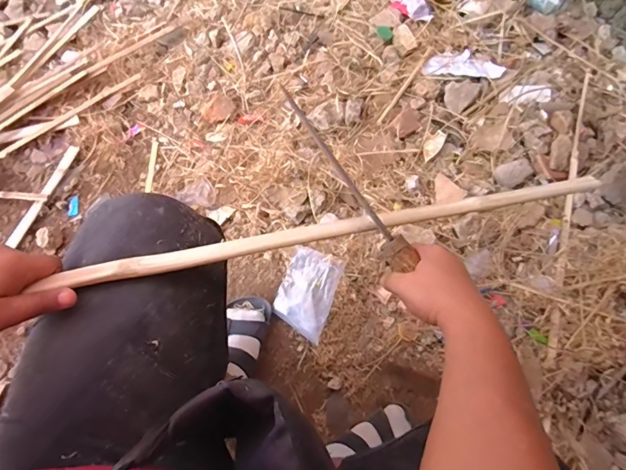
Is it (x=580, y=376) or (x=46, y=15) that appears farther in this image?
(x=46, y=15)

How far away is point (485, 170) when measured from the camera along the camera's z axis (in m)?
0.857

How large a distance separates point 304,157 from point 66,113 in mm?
586

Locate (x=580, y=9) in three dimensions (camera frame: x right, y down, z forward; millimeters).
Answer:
(688, -579, 1031)

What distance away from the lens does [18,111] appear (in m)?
0.920

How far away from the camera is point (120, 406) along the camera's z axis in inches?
15.32

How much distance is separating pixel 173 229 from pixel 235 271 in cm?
39.6

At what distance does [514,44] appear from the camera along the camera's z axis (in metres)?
1.005

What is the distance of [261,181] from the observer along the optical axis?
863 mm

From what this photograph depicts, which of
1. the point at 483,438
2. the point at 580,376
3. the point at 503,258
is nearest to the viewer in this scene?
the point at 483,438

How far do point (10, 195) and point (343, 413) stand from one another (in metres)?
0.854

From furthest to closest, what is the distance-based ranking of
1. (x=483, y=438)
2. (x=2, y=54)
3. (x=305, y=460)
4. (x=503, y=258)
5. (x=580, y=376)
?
(x=2, y=54)
(x=503, y=258)
(x=580, y=376)
(x=305, y=460)
(x=483, y=438)

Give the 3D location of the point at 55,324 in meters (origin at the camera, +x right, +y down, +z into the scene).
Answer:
(-0.254, 0.088, 0.396)

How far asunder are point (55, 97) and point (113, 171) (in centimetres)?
22.6

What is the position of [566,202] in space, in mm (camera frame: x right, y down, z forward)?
(519, -66, 824)

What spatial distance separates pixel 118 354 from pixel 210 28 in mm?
928

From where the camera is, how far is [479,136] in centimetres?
90.5

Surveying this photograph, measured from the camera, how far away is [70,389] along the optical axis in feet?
1.234

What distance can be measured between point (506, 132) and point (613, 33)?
1.466 feet

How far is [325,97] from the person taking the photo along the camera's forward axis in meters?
0.949

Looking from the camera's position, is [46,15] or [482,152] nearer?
[482,152]

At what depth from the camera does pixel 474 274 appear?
78.1 cm

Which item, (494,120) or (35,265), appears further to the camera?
(494,120)
